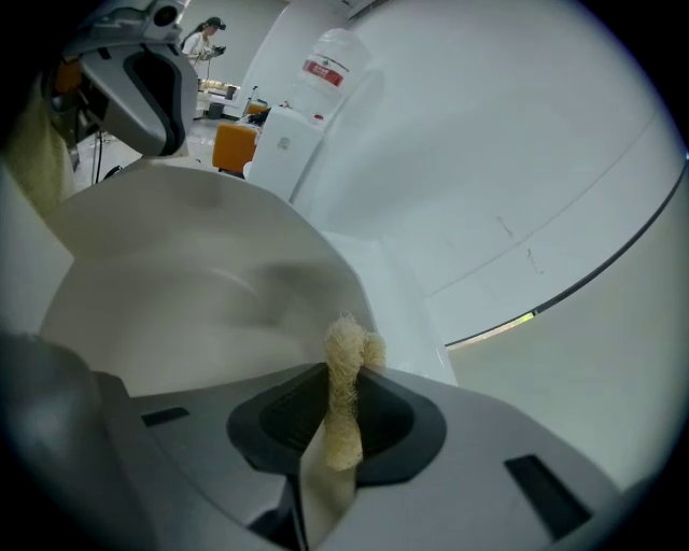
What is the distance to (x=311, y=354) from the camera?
0.519 ft

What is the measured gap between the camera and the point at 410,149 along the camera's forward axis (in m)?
0.326

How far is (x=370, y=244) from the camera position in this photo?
344 millimetres

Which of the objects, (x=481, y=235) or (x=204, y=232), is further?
(x=481, y=235)

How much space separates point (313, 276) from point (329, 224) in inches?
18.78

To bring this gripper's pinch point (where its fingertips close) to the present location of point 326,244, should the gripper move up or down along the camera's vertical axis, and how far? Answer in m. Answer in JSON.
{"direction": "up", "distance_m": 0.088}

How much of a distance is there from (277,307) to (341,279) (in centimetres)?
8.1

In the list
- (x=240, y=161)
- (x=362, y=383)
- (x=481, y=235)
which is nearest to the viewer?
(x=362, y=383)

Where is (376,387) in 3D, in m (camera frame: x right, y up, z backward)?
(0.017, -0.055, -0.073)

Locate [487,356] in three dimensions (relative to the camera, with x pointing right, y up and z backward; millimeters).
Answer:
(328, -173, -276)

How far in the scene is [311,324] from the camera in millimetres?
167

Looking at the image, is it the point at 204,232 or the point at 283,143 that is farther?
the point at 283,143

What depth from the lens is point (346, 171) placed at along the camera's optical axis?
0.542 m

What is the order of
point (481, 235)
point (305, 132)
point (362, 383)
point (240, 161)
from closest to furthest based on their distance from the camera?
1. point (362, 383)
2. point (481, 235)
3. point (305, 132)
4. point (240, 161)

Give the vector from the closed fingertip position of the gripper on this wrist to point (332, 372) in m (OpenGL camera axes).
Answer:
(0.000, -0.008, 0.008)

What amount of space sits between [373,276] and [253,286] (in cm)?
21.4

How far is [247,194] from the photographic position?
0.454ft

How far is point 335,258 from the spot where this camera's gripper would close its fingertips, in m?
0.090

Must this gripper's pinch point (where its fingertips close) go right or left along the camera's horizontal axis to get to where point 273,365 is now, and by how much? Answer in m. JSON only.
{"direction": "left", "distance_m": 0.063}

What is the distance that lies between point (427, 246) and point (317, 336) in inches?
10.57

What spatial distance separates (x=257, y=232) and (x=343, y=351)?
0.146 m

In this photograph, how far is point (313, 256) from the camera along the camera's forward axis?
16.3 cm

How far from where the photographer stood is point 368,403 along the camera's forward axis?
0.256 ft

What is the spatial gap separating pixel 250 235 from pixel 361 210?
0.376 m

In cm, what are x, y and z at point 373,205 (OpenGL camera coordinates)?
(8.5, 21.0, -42.5)

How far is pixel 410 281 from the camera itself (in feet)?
1.053

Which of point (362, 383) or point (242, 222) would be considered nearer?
point (362, 383)
